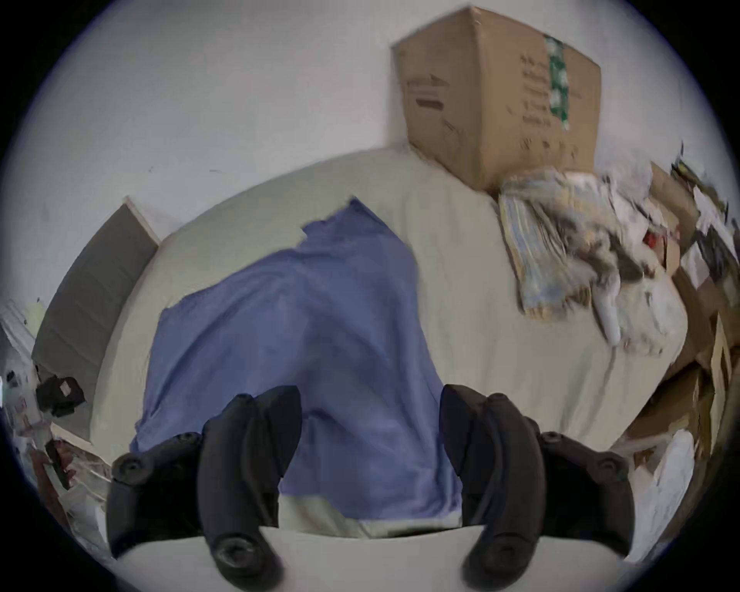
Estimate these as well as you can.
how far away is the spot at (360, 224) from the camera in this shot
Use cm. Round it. approximately 44 cm
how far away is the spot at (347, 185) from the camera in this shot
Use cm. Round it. approximately 63 cm
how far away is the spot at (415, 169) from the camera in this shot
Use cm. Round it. approximately 63 cm
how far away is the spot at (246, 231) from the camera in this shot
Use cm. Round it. approximately 58 cm
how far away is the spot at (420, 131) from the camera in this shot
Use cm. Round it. approximately 69 cm
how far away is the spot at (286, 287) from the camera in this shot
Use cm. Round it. approximately 37 cm
